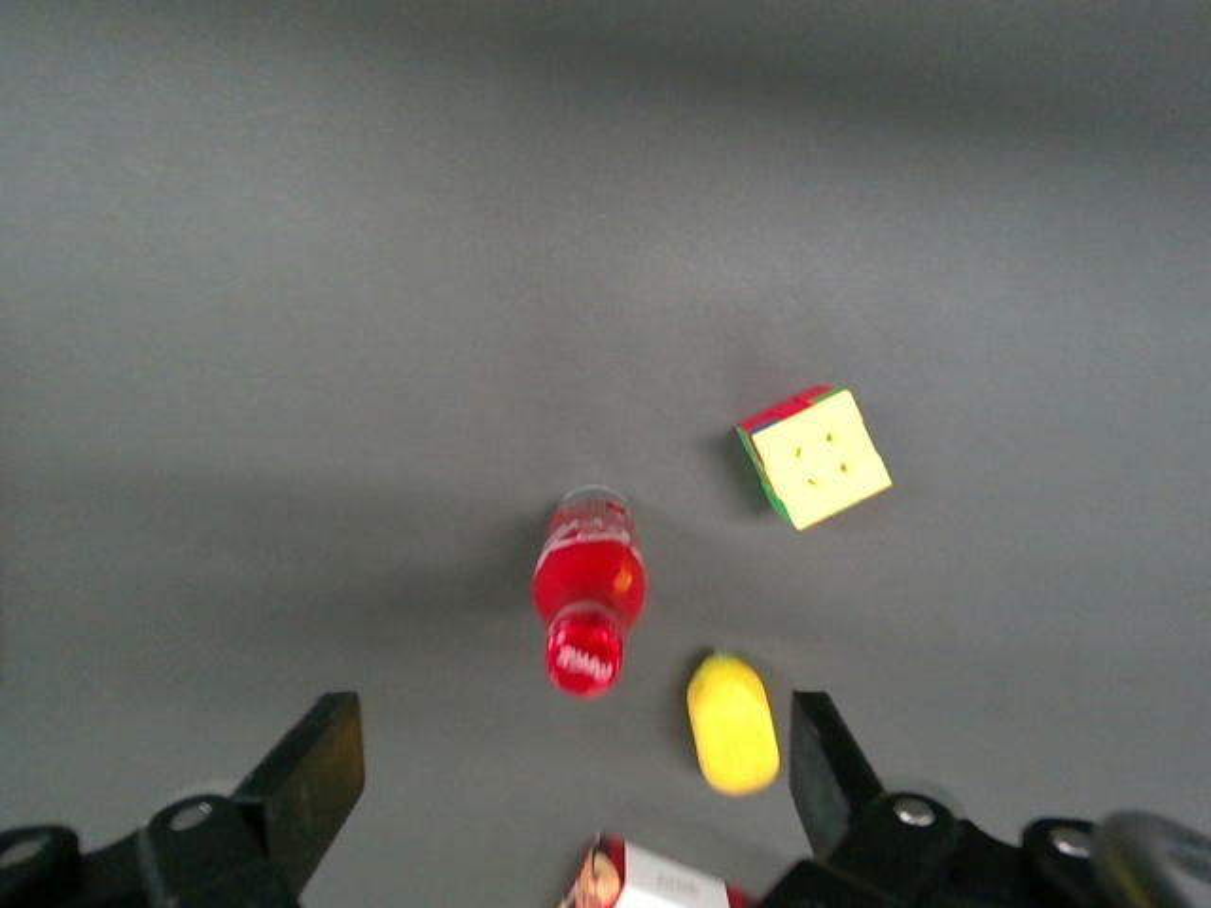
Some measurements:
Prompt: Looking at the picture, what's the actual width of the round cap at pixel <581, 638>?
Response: 26 millimeters

